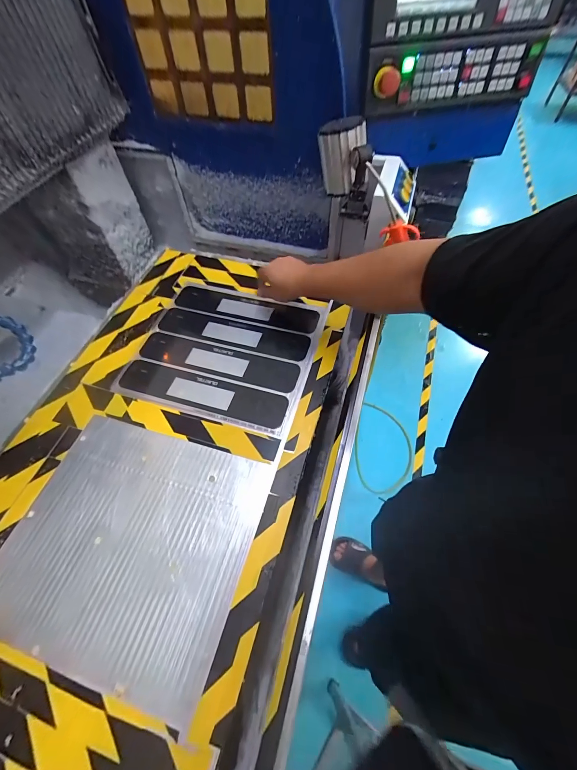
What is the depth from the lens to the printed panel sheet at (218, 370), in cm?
61.5
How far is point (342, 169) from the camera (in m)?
0.605
